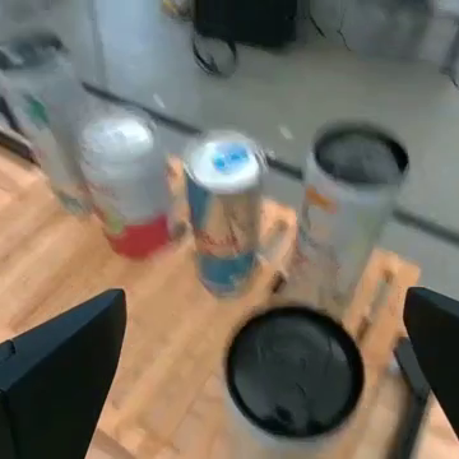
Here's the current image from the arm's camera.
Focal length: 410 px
[request] From what the wrist cam shows, up or down to be dead-on the black-topped can at pixel [295, 370]? Tell me briefly.
[reply] It's down.
[request] am i left of the black-topped can at pixel [295, 370]
Yes or no?
[reply] Yes
[request] Give the distance from the end effector fingertips to the pale can at pixel [357, 161]. Tell me briefly.
[reply] Looks like 0.151 m.
